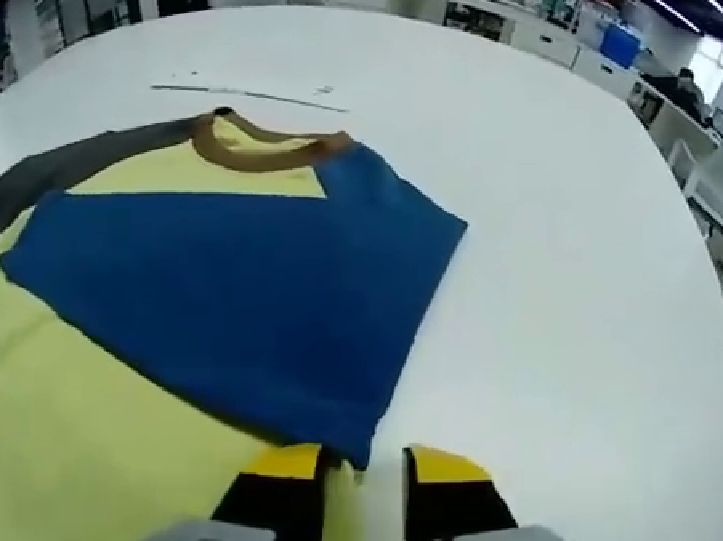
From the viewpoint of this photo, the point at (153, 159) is 23.4 centimetres away.
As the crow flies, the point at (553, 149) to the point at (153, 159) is 38.9 centimetres.
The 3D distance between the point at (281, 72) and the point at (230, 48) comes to 19.1 centimetres.
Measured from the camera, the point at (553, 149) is 30.7 centimetres away.
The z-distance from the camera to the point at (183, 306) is 15.4 centimetres.
